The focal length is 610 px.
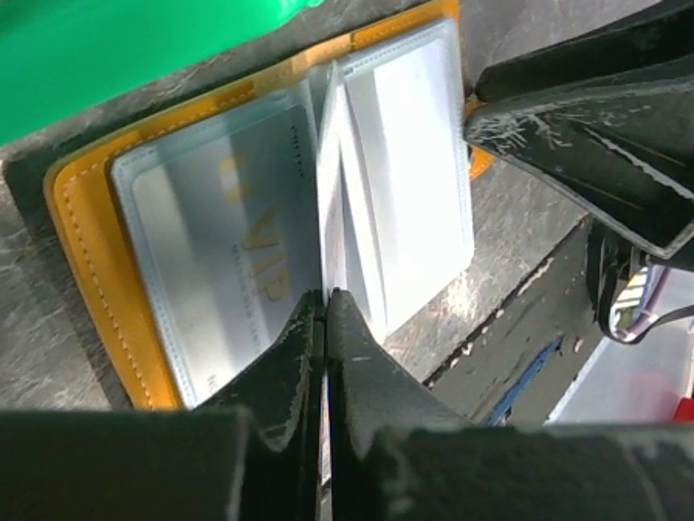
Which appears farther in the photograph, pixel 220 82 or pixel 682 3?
pixel 682 3

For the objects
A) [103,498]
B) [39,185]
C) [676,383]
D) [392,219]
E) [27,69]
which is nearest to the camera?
[103,498]

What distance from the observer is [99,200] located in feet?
0.40

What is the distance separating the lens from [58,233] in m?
0.12

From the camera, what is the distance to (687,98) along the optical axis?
0.18 meters

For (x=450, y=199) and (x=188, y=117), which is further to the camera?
(x=450, y=199)

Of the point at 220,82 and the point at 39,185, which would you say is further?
the point at 220,82

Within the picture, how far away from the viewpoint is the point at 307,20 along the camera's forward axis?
0.17 m

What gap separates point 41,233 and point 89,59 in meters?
0.07

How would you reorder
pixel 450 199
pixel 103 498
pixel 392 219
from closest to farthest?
pixel 103 498 < pixel 392 219 < pixel 450 199

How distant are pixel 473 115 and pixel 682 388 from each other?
0.73 m

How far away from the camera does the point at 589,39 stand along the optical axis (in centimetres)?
21.4

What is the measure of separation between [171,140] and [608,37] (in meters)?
0.16

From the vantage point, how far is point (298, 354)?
10.4 cm

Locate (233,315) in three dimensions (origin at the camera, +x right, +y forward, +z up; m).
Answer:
(-0.029, 0.155, -0.014)

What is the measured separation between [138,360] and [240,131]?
0.191ft

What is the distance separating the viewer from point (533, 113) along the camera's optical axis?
20.2 centimetres

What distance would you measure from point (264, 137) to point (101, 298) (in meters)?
0.05

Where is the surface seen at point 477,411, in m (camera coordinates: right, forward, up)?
(0.067, 0.317, -0.077)

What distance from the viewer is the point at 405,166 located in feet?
0.64

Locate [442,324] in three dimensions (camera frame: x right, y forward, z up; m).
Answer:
(0.041, 0.267, -0.028)

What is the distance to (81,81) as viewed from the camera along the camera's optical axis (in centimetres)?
6.2

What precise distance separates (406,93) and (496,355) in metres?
0.17
